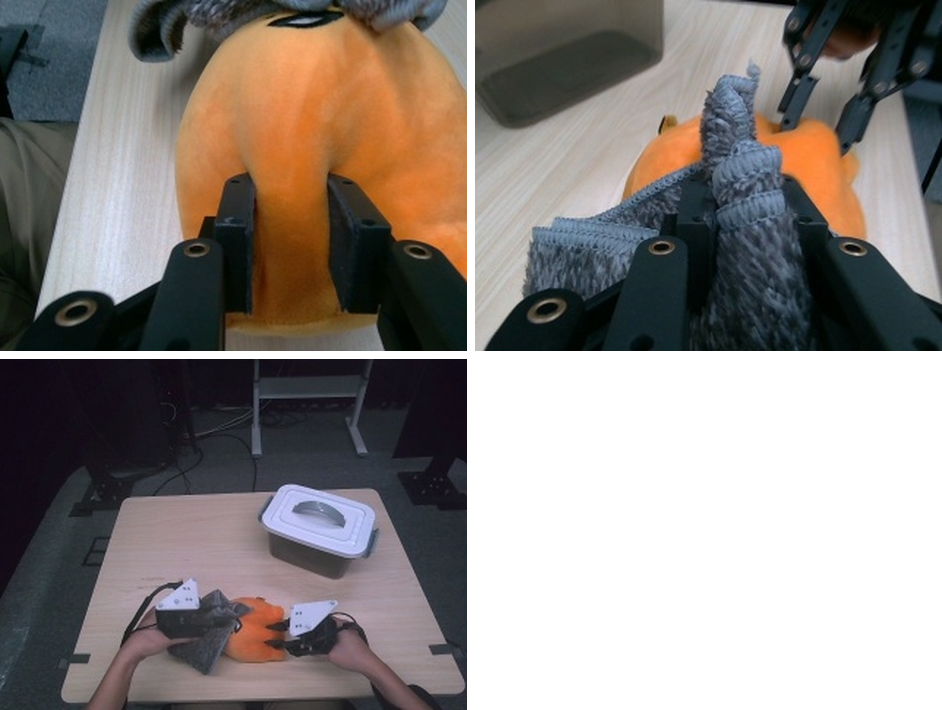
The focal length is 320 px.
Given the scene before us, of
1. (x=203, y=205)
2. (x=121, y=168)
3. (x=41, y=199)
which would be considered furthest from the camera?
(x=41, y=199)

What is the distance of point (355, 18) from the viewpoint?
0.093 metres

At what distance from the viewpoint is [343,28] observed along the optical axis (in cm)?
8.9

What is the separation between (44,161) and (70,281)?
0.163 meters

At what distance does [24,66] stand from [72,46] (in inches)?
7.29

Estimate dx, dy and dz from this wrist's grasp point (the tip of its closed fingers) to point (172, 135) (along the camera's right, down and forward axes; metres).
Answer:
(-0.055, -0.032, 0.090)

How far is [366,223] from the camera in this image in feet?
0.228

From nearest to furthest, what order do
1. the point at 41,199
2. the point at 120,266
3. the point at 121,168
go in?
the point at 120,266 → the point at 121,168 → the point at 41,199

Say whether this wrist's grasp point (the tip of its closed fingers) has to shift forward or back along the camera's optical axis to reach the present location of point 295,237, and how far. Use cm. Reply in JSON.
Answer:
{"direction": "back", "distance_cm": 2.4}

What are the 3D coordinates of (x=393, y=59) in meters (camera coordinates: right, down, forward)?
(0.048, -0.035, 0.091)

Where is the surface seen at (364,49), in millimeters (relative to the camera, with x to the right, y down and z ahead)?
(38, -36, 89)

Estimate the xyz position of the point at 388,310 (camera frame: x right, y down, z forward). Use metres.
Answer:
(0.034, 0.029, 0.066)

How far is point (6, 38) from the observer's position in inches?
46.60

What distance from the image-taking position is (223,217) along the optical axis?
7.2cm

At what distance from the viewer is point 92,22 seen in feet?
4.363

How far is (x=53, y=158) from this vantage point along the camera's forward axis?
0.280 meters

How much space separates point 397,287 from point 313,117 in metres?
0.045

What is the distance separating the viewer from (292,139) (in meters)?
0.083

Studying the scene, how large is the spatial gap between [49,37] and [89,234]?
4.492 ft

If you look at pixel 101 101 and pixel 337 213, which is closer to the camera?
pixel 337 213

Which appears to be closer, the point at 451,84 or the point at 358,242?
the point at 358,242

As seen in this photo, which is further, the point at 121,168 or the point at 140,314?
the point at 121,168

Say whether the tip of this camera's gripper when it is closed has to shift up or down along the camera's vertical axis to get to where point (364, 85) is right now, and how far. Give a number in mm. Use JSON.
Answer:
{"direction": "up", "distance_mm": 32}

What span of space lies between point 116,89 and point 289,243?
0.178 m

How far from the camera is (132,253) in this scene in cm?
15.8

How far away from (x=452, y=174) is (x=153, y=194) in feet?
0.460

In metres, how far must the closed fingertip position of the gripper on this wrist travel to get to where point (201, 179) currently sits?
0.029
